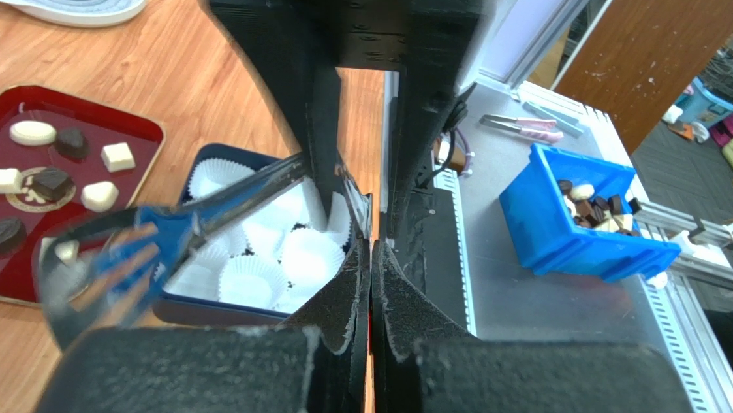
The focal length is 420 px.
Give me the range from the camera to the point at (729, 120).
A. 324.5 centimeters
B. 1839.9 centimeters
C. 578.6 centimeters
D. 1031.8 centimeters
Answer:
A
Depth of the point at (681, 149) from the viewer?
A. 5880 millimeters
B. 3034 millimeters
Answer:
B
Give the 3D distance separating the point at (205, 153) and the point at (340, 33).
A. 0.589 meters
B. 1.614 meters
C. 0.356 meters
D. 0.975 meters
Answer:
C
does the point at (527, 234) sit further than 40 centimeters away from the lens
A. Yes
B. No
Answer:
A
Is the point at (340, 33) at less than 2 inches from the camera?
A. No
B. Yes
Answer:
A
